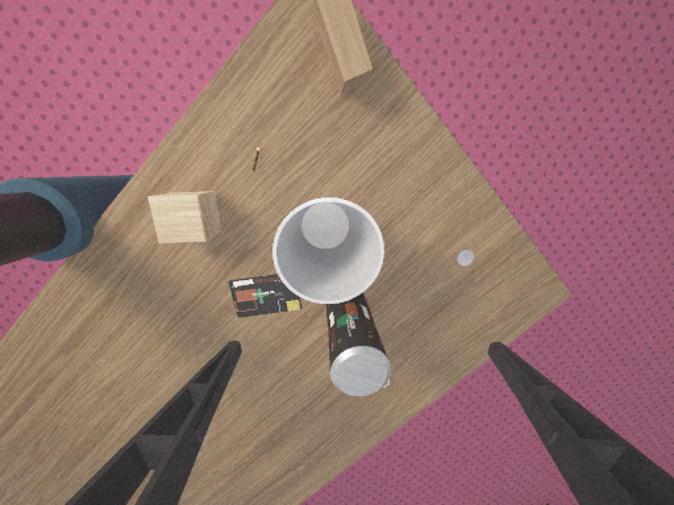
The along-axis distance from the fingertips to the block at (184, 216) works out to 6.5 inches.
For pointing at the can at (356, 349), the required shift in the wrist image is down.
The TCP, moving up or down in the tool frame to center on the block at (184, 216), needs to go 0.3 inches up.
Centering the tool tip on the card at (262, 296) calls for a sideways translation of 4.4 inches left.
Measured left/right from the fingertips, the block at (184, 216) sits 6.5 inches left.
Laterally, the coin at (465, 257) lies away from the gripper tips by 6.0 inches right.
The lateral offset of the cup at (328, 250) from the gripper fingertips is 1.0 inches left.
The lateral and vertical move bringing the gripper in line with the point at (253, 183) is 4.3 inches left and 1.2 inches up.
